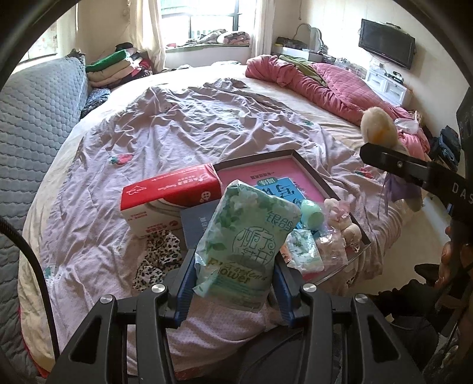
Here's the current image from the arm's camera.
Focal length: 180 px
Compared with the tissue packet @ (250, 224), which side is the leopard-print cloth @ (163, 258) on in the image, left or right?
Left

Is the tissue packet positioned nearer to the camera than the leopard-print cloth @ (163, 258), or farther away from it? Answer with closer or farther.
Closer

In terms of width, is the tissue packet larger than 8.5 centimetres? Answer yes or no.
No

